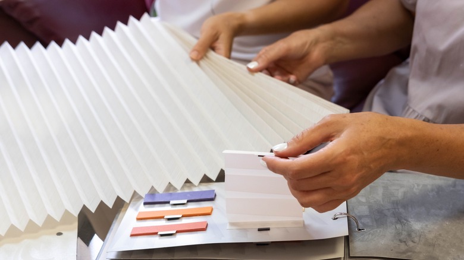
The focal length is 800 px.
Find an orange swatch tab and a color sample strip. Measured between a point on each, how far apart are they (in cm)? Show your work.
Orange swatch tab: at (175, 212), depth ≈ 100.0 cm
Color sample strip: at (169, 228), depth ≈ 96.5 cm
Offset in the image plane ≈ 1.6 cm
Depth offset = 100.0 − 96.5 = 3.5 cm
Straight-line distance = √(offset in the image plane² + depth offset²) = √(1.6² + 3.5²) = 3.8 cm
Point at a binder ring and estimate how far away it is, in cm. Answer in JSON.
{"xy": [350, 216], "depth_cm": 97.4}
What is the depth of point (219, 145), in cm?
109.1
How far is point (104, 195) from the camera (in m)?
1.039
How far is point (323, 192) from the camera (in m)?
0.908
